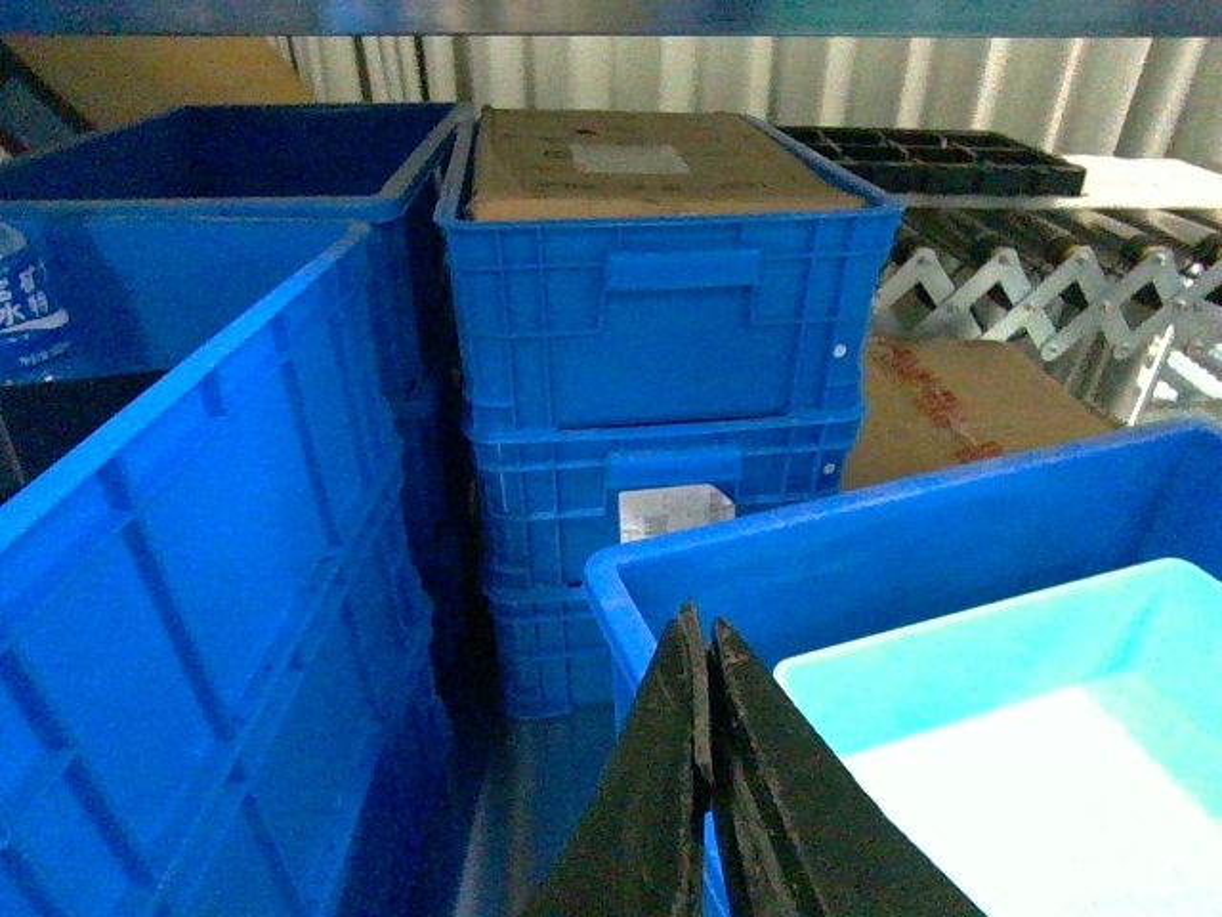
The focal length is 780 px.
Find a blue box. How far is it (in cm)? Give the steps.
Location: (663, 319)
Endpoints: (453, 283), (886, 254)
Size in the image = sqrt((886 - 453)**2 + (283 - 254)**2) = 434 px
Actual size ~ 30.2 cm
Distance = focal length * actual size / size in the image = 780 * 30.2 / 434 = 54.3 cm
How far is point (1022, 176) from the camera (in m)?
1.119
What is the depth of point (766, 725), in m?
0.078
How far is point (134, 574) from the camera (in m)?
0.270
